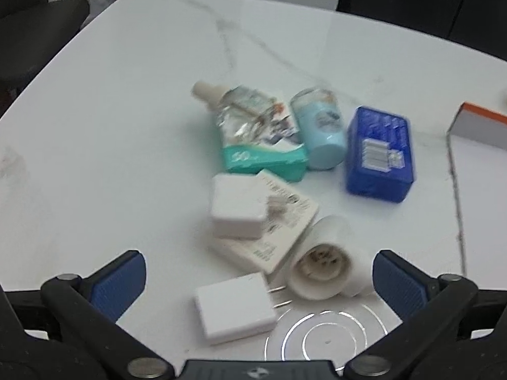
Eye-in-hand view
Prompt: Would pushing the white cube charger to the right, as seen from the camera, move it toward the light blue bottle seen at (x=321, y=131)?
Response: Yes

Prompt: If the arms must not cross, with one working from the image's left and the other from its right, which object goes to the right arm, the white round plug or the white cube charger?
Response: The white round plug

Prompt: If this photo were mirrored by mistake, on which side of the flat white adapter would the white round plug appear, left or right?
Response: Left

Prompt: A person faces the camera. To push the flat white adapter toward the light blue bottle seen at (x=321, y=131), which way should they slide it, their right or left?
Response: Left

